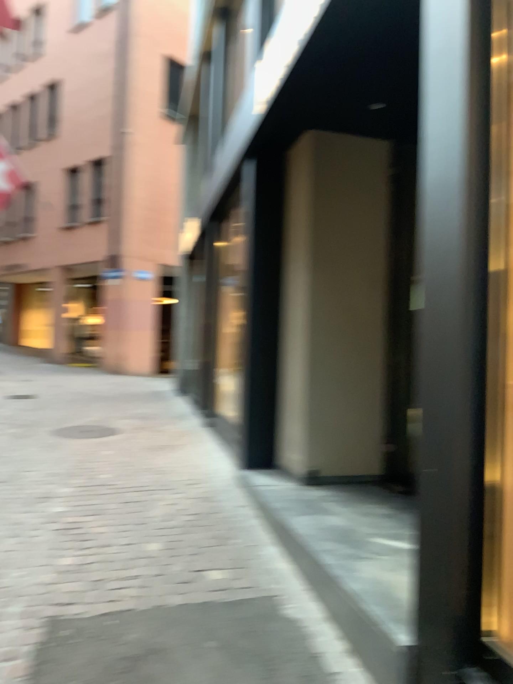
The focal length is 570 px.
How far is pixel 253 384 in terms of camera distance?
4.65m

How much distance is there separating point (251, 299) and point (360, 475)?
1622mm

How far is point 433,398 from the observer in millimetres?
1675

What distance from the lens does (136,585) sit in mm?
2746

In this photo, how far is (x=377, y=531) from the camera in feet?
9.69

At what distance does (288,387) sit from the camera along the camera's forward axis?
13.9 feet

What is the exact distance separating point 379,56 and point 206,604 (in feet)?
9.64

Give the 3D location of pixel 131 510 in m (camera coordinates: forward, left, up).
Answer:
(3.77, 0.82, -1.15)

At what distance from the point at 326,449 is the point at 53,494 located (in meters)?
1.97

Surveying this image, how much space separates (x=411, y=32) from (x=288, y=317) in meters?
2.05

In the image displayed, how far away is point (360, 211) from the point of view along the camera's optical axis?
435 cm

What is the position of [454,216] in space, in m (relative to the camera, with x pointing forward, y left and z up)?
(1.68, -0.58, 0.35)

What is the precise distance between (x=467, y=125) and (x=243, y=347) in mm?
3229

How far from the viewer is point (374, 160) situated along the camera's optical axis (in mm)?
4398

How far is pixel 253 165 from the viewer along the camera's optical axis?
4633 mm

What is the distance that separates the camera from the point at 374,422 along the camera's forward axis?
430cm

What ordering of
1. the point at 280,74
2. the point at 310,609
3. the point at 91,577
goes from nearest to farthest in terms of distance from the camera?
the point at 310,609 → the point at 91,577 → the point at 280,74

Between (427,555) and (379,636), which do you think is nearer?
(427,555)

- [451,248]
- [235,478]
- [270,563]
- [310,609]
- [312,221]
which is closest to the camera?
[451,248]

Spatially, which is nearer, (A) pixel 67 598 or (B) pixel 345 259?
(A) pixel 67 598

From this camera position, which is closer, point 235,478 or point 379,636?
point 379,636

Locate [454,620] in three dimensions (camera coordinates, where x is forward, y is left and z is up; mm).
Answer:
(1646, -570, -818)

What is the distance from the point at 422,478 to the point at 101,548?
2102mm
